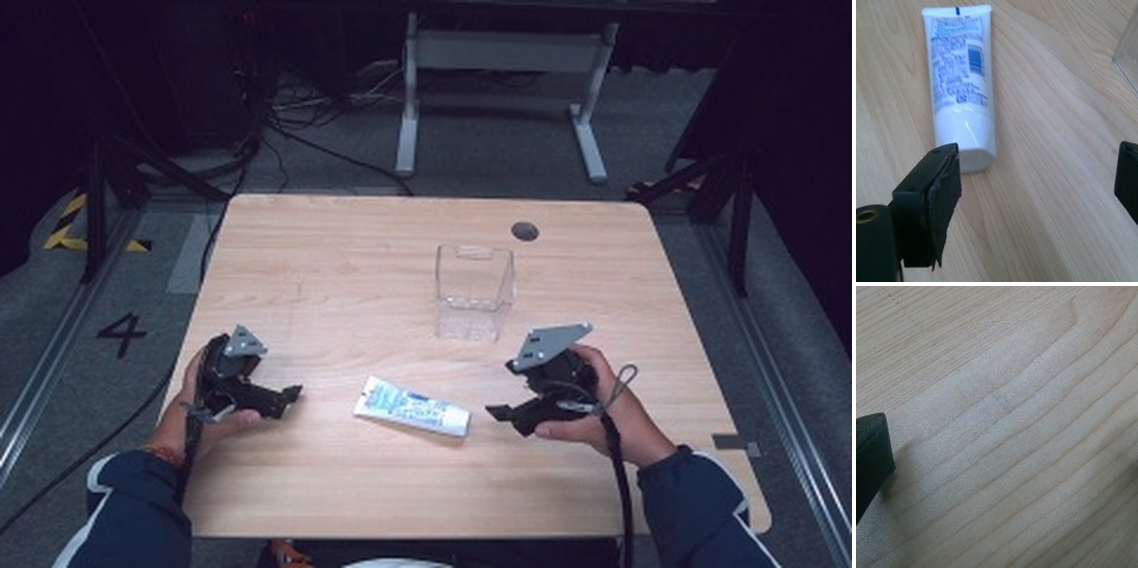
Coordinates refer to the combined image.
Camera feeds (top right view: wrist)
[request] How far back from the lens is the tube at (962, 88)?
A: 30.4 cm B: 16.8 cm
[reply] B
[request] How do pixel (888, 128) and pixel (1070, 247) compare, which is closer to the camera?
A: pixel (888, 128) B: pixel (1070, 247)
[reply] B
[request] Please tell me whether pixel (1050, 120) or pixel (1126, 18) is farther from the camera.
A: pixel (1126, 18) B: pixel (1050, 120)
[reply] A
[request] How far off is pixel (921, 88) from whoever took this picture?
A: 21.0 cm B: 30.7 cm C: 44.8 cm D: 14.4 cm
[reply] A
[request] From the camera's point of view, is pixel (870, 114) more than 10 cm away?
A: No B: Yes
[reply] B
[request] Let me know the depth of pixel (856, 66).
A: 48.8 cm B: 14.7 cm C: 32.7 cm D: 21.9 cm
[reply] D
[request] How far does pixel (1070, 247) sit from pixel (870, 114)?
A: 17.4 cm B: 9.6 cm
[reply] A
